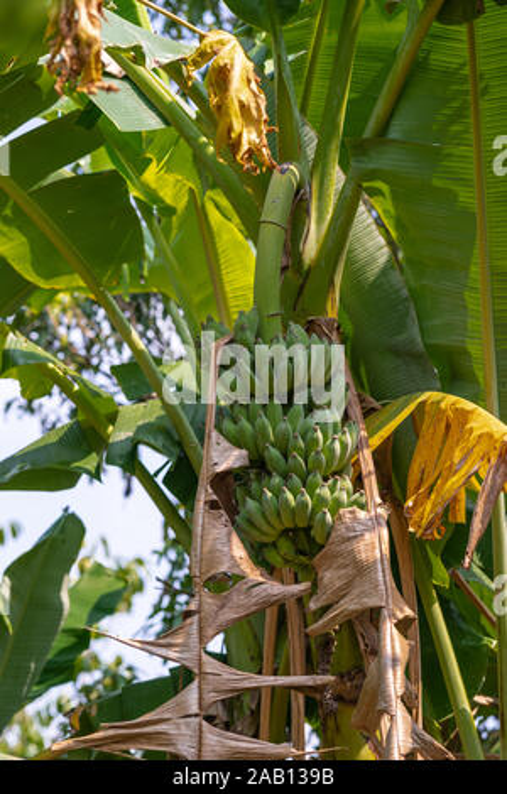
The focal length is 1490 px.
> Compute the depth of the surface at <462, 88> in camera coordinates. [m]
The distance between the lens and the surface at <462, 88> is 4.07 m.
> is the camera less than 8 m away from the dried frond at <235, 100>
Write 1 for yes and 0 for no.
1
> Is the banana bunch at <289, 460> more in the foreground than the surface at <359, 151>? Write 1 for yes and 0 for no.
1
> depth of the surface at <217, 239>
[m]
From the viewpoint of this photo, the surface at <217, 239> is 4.75 m away.
